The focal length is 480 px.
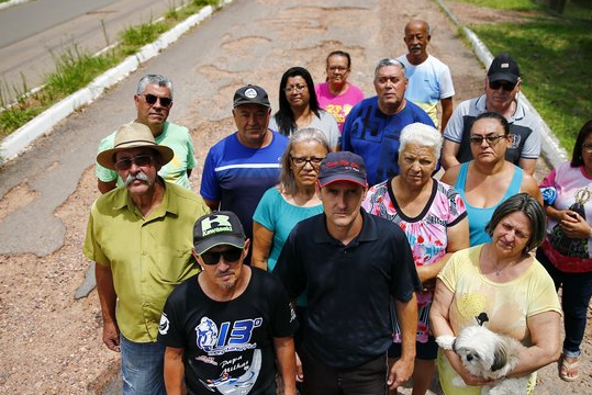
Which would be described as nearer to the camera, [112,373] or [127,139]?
[127,139]

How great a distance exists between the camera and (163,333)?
224cm

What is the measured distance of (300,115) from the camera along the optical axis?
385cm

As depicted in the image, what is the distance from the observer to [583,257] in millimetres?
3124

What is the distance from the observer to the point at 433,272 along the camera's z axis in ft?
8.59

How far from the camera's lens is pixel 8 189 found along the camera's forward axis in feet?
18.9

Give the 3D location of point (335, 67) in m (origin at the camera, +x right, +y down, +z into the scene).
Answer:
(0.35, -1.14, 4.25)

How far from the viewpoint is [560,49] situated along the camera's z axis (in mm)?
10511

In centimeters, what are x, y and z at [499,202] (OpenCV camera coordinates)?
(119, 3, 280)

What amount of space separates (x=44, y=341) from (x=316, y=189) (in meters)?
2.65

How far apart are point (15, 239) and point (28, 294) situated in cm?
89

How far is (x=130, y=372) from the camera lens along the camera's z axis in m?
2.64

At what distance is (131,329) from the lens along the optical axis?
2545 millimetres

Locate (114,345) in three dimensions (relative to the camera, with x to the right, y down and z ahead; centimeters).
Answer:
(-105, 86, 282)

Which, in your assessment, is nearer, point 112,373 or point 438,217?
point 438,217

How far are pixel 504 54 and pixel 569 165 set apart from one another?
98 centimetres

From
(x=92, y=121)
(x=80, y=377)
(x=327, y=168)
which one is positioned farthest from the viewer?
(x=92, y=121)

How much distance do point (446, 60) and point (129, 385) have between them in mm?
8597

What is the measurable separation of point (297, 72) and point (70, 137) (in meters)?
4.50

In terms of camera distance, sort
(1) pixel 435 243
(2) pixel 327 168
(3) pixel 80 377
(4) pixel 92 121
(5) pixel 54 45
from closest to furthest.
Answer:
(2) pixel 327 168
(1) pixel 435 243
(3) pixel 80 377
(4) pixel 92 121
(5) pixel 54 45

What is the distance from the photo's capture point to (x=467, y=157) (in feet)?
11.7

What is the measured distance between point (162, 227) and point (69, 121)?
573 cm
